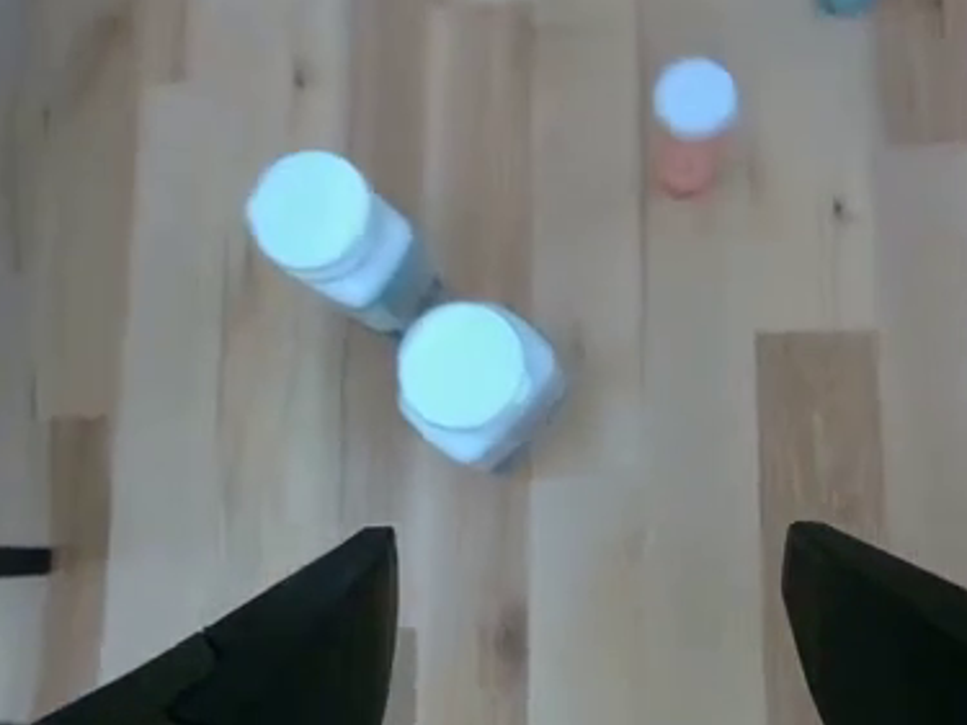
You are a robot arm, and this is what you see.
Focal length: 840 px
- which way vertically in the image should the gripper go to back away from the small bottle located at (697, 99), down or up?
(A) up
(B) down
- B
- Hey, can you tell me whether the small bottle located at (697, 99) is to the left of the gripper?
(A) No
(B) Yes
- A
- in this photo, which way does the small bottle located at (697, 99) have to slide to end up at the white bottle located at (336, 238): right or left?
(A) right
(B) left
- B
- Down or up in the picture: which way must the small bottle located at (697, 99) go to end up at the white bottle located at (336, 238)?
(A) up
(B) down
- B
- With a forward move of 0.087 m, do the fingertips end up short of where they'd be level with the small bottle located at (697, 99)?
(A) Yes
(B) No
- A
